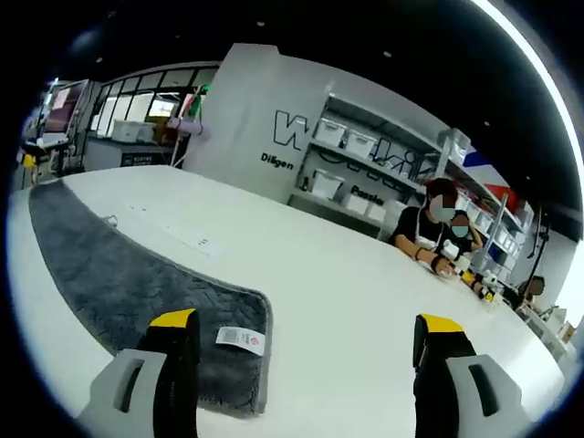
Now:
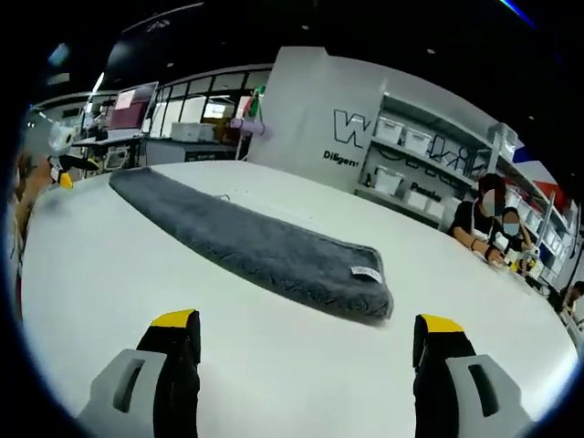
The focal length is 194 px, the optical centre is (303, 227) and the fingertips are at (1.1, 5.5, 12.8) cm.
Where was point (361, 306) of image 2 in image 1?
[212, 401]
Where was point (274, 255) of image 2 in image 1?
[123, 312]
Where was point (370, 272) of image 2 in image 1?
[243, 338]
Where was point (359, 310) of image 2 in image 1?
[215, 405]
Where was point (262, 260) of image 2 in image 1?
[109, 319]
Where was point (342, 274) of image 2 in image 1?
[206, 339]
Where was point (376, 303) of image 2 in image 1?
[238, 395]
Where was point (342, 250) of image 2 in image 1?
[220, 296]
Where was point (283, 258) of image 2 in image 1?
[133, 316]
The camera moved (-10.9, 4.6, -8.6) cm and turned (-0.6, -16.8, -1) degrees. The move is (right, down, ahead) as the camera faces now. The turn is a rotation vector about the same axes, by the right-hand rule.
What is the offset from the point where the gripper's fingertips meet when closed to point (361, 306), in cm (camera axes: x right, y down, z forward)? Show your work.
Same point in image 1: (212, 401)
Lens distortion: too large to triangulate
Estimated depth: about 19.7 cm
Right of the camera: about 6.6 cm
Down from the camera: about 8.8 cm
Offset = (right, down, depth) - fingertips = (6.6, 8.8, 19.7) - (1.1, 5.5, 12.8) = (5.5, 3.3, 6.9) cm
Between the fingers? no
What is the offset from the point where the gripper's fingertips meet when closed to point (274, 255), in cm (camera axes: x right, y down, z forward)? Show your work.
Same point in image 1: (123, 312)
Lens distortion: too large to triangulate
Estimated depth: about 26.2 cm
Right of the camera = (x - centre x) * depth / focal length = (274 - 303) * 26.2 / 194 = -3.9 cm
Down from the camera = (y - centre y) * depth / focal length = (255 - 227) * 26.2 / 194 = 3.8 cm
Offset = (right, down, depth) - fingertips = (-3.9, 3.8, 26.2) - (1.1, 5.5, 12.8) = (-5.0, -1.7, 13.4) cm
Between the fingers? no
